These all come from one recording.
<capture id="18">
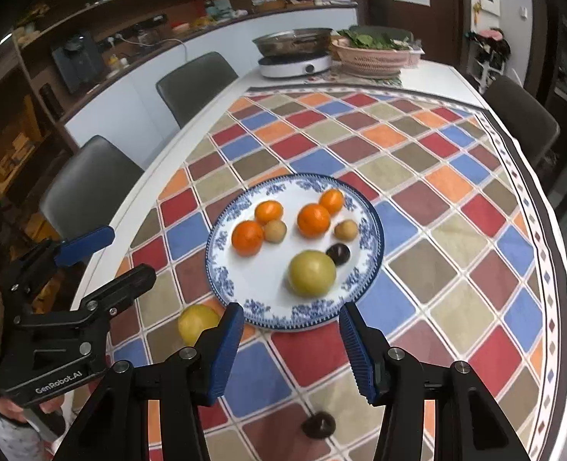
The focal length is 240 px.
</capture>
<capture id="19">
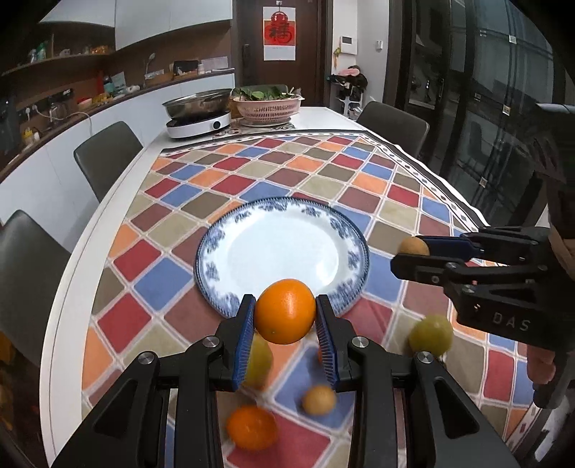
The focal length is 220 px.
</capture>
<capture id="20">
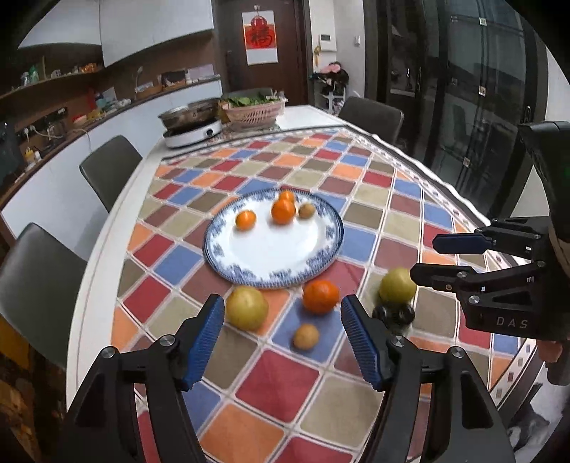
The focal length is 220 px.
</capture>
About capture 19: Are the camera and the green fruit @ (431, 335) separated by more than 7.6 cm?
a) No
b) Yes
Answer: b)
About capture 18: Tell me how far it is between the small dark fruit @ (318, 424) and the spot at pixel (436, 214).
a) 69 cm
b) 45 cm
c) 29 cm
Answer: c)
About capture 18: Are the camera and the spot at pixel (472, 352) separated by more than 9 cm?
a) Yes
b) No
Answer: a)
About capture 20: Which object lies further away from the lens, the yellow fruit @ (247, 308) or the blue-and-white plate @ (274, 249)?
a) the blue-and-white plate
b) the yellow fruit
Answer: a)
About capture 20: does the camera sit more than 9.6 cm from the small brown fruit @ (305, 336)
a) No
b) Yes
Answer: b)
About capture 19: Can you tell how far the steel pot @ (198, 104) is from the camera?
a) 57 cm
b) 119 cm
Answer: a)
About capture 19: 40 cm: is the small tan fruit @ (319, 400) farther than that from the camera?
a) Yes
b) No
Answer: b)
